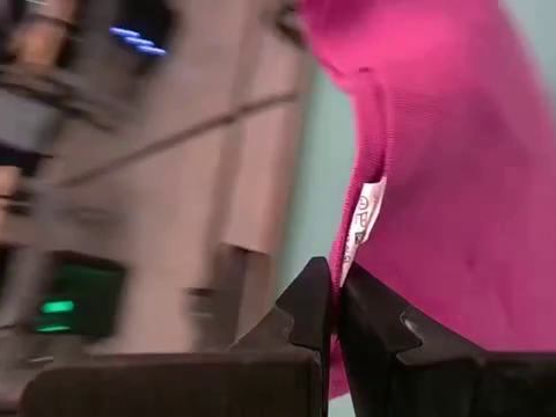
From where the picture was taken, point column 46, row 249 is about 232 cm away.
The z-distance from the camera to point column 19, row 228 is 245 cm.
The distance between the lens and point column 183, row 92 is 280 cm.
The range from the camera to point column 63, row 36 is 279 cm.
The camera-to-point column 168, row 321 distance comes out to 205 cm.
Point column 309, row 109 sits 58 cm from the camera.
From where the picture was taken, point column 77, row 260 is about 232 cm away.
